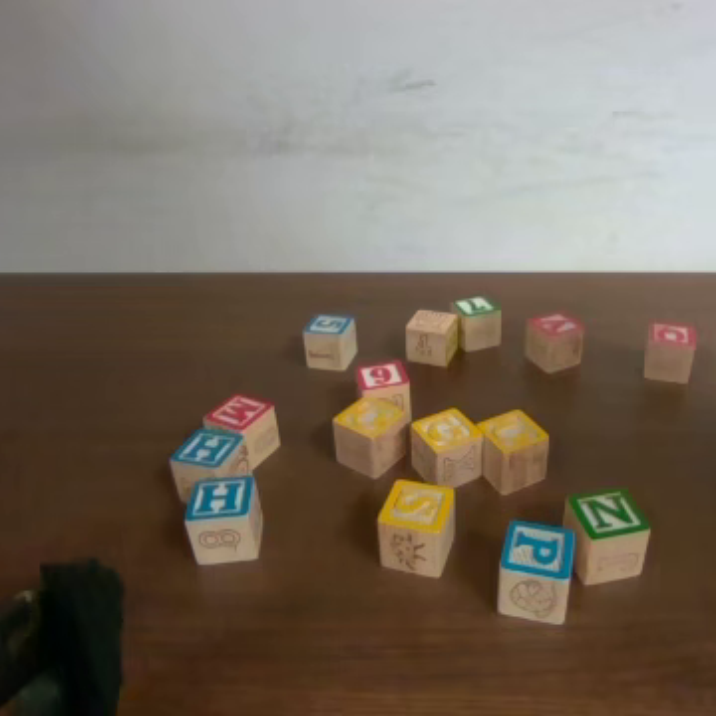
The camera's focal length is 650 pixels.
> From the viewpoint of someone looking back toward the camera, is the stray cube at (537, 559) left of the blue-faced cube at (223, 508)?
yes
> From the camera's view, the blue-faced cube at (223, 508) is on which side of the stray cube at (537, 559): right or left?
left
